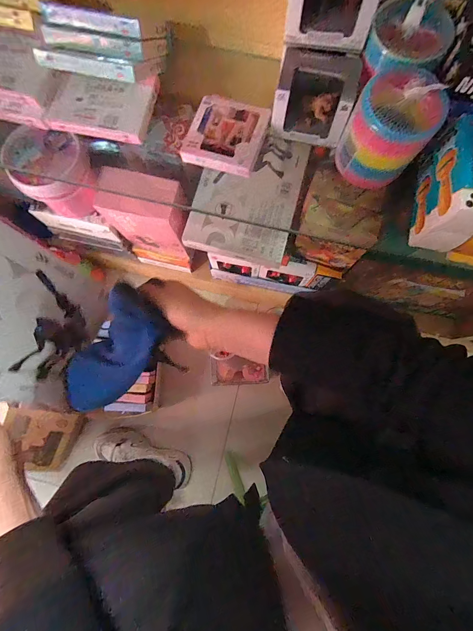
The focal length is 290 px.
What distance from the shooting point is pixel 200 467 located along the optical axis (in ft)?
2.603

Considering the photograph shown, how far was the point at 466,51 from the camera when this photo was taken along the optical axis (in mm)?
319

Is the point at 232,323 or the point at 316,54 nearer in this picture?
the point at 232,323

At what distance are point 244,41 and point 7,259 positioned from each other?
0.484m

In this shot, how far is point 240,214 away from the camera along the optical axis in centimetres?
54.2

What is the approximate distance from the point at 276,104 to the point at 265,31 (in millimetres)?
174

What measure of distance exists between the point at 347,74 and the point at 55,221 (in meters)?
0.603

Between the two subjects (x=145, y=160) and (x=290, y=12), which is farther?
(x=145, y=160)

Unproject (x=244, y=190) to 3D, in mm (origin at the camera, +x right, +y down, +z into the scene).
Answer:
(15, -235, 552)

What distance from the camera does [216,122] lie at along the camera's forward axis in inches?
16.83

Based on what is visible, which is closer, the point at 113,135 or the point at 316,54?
the point at 316,54

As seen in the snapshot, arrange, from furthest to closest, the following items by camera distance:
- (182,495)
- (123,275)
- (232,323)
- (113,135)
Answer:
1. (123,275)
2. (182,495)
3. (113,135)
4. (232,323)

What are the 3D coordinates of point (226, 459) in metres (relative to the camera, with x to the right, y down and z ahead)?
(-0.025, 0.380, 0.773)

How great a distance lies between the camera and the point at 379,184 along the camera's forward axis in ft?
1.314

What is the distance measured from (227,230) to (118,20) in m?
0.310

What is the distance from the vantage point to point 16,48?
44.0 cm

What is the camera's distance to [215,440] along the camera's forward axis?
2.678 ft

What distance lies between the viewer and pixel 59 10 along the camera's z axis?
393 millimetres

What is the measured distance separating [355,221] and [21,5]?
1.791 ft

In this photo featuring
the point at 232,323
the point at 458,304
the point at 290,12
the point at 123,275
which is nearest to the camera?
the point at 232,323

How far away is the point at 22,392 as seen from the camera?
37.8 cm

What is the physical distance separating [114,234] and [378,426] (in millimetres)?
603

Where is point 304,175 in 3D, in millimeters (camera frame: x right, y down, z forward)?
(127, -260, 544)
